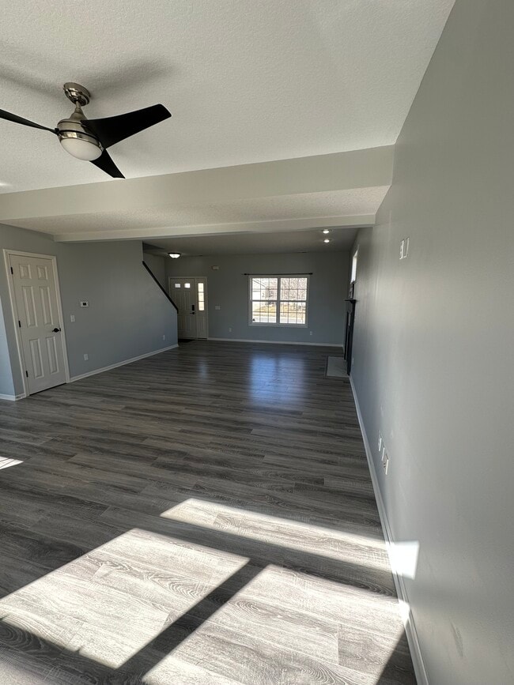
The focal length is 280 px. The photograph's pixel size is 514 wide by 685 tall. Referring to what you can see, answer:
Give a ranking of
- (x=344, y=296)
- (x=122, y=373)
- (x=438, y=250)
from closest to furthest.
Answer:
(x=438, y=250) < (x=122, y=373) < (x=344, y=296)

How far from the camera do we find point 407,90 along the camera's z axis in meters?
1.62

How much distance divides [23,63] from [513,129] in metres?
2.24

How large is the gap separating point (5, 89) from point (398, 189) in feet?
8.39

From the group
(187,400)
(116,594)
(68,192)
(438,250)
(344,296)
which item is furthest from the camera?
(344,296)

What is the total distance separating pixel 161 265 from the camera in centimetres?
886

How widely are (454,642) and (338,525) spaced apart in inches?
41.7

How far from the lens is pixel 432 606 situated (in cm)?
98

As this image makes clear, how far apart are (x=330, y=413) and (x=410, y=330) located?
235cm

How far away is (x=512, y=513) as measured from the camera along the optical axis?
1.90ft

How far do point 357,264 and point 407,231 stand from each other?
3403 millimetres

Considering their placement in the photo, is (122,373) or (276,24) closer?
(276,24)

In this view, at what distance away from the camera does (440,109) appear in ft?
3.84

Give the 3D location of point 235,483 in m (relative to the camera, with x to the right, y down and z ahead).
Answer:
(-0.18, 1.14, 2.24)

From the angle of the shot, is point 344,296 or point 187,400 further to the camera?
point 344,296

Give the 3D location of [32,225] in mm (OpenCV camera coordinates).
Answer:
(-3037, -1580, 3752)

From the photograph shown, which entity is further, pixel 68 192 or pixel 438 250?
pixel 68 192

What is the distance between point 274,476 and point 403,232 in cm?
204

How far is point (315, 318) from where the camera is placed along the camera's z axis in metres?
8.00

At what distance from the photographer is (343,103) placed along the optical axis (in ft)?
5.73

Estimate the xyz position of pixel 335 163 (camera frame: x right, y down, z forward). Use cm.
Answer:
(67, -153, 237)

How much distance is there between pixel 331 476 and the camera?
2.34 metres

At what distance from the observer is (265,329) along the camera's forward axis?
8.45 meters
